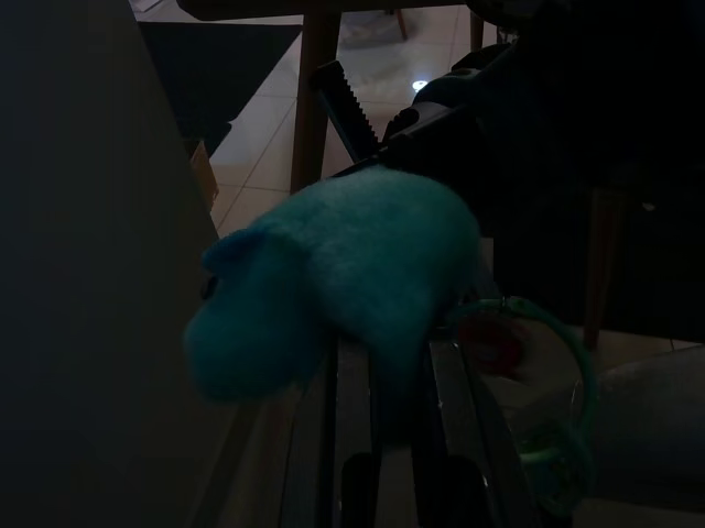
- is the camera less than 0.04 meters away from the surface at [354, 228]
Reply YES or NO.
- NO
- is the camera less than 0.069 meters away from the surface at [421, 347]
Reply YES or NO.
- NO
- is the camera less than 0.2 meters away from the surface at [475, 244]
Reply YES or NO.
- YES
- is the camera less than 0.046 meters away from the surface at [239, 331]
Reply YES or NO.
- NO
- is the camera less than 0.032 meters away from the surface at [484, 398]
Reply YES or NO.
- NO
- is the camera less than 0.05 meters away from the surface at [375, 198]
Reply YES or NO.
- NO
